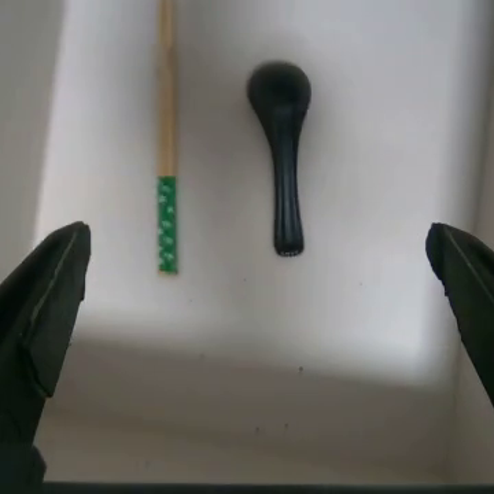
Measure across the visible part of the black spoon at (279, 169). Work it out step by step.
Physical span ≈ 13.9 cm
Edge pixels: (279, 62), (279, 254)
Span in pixels = 254 - 62 = 192 px
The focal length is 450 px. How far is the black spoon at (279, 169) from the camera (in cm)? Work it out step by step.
Depth = focal length · physical span / span in pixels = 450 · 13.9 / 192 = 32.6 cm
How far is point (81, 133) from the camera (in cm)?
34.9
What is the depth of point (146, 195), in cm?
34.7
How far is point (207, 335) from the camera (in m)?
0.34
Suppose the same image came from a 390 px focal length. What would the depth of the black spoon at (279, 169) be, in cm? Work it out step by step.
Depth = focal length · physical span / span in pixels = 390 · 13.9 / 192 = 28.2 cm
